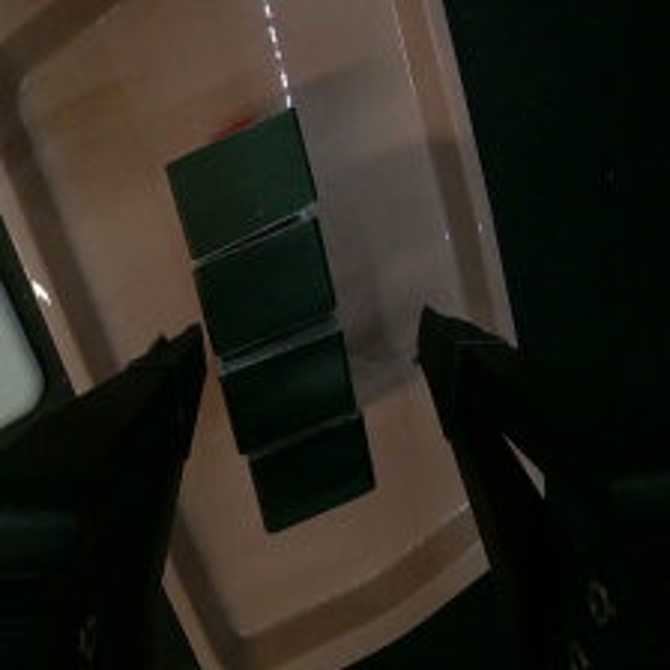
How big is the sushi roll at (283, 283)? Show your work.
Real size ≈ 3.5 cm
Opposite edges: (205, 313), (328, 266)
Size in pixels = √((328 − 205)² + (313 − 266)²) = 132 px
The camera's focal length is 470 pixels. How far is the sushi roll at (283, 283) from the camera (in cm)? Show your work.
Distance from the camera = focal length × real size / size in pixels = 470 × 3.5 / 132 = 12.5 cm
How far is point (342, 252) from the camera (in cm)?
17.8
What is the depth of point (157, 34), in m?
0.157
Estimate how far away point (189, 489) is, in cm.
18.3
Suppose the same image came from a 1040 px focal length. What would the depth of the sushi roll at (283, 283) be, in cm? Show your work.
Distance from the camera = focal length × real size / size in pixels = 1040 × 3.5 / 132 = 27.6 cm
